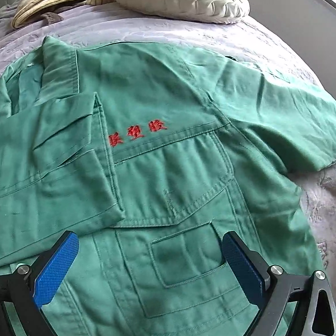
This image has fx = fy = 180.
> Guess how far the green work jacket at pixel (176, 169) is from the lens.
About 18.8 cm from the camera.
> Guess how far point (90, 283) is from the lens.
About 13.3 cm from the camera.
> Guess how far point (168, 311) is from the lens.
About 13.1 cm from the camera.
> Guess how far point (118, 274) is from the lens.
About 14.4 cm from the camera.
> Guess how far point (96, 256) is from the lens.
About 14.8 cm from the camera.
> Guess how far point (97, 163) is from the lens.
About 18.4 cm from the camera.
